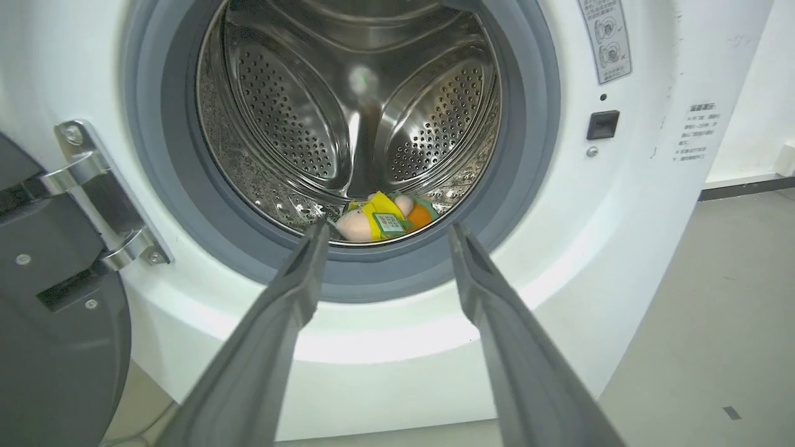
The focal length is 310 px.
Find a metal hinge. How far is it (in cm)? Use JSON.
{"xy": [84, 179], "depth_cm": 22.7}
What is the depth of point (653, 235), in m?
0.28
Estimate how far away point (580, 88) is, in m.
0.23
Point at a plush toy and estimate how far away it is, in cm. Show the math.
Pixel: (385, 218)
Opposite edges: (336, 226), (430, 204)
Size in the image = sqrt((430 - 336)^2 + (226 - 204)^2) = 97 px
Real size ≈ 15.8 cm
Distance from the camera = focal length * real size / size in the image = 310 * 15.8 / 97 = 50.5 cm
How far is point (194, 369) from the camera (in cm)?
36.6
